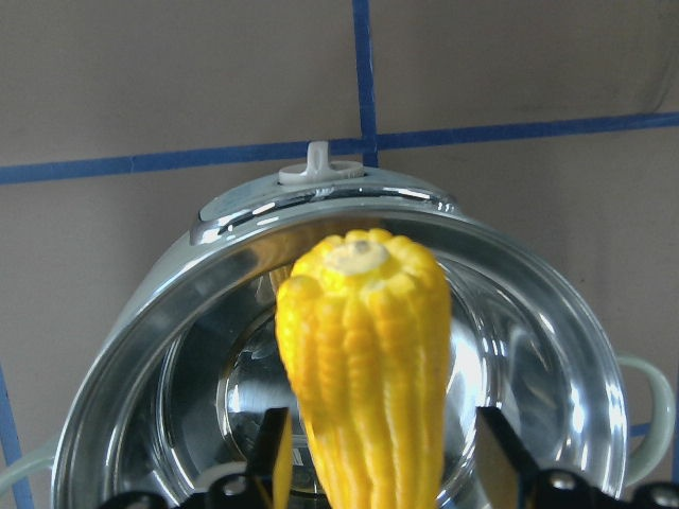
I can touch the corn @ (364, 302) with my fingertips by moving one centimetre to the left, four centimetres up and zero centimetres forward.
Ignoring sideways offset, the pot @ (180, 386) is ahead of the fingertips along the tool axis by ten centimetres.
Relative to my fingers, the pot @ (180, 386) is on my left.
